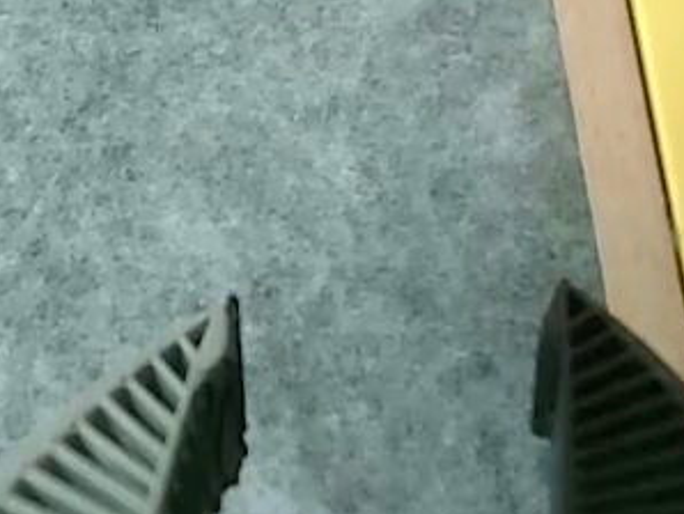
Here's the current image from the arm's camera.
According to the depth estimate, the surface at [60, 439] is 4.0 inches from the camera.
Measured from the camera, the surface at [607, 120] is 6.1 inches away.
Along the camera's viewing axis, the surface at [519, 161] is 6.6 inches out.
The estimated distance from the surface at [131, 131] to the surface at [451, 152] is 2.2 inches.
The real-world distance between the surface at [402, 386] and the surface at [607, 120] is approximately 2.0 inches.
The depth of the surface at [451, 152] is 6.7 inches.
